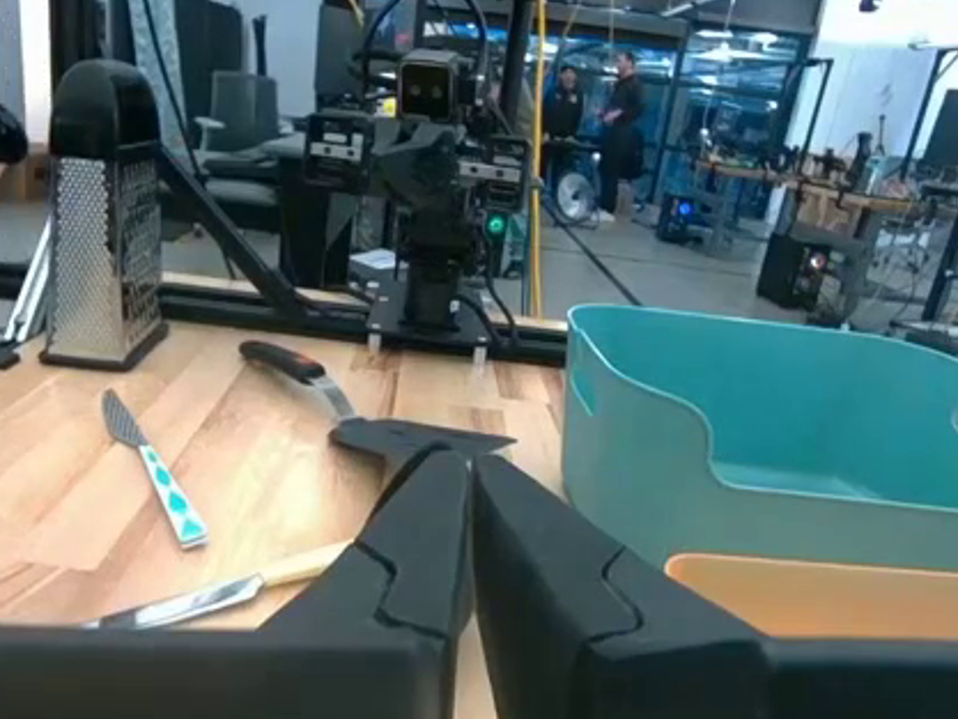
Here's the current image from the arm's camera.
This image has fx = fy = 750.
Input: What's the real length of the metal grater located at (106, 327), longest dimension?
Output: ~9.6 inches
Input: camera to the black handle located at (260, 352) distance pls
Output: ~25.8 inches
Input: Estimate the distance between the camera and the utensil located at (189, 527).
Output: ~16.1 inches
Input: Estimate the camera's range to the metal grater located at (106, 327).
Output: ~24.3 inches
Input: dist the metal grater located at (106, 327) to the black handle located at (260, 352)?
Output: ~5.1 inches
